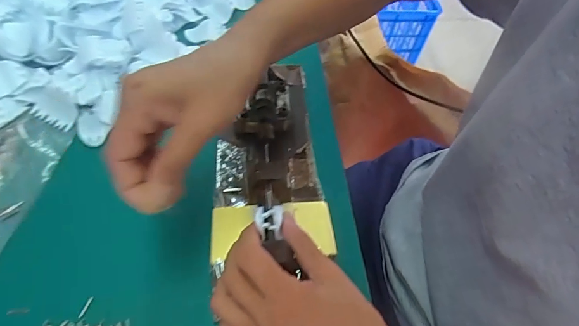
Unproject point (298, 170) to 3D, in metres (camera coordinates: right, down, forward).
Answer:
(0.009, 0.007, 0.363)

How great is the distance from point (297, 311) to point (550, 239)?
0.166 meters

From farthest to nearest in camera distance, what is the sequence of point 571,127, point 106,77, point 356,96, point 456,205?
1. point 356,96
2. point 106,77
3. point 456,205
4. point 571,127

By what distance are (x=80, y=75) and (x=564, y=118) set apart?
41.8 cm

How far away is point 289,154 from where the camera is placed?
374 millimetres

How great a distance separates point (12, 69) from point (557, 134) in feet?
1.591

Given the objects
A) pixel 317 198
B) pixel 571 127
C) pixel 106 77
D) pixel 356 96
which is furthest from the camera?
pixel 356 96

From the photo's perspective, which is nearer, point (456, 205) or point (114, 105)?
point (456, 205)

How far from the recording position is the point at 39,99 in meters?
0.377

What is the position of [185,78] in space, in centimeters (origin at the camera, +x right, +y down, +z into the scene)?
(-6.5, -5.3, 22.7)

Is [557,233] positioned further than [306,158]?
No

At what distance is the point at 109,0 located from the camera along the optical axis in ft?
1.427

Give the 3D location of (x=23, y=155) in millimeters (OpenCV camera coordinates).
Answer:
(-259, -8, 352)

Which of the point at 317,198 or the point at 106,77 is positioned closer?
the point at 317,198

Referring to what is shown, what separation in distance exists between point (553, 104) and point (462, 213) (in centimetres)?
11.3

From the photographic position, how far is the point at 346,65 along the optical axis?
68.8 cm

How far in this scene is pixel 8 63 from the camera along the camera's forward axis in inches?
14.84

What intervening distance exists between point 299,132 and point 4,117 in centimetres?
29.4

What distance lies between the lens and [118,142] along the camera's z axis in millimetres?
226

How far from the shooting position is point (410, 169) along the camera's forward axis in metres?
0.513

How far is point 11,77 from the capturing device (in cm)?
37.5

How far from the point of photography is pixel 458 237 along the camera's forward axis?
31.3 cm
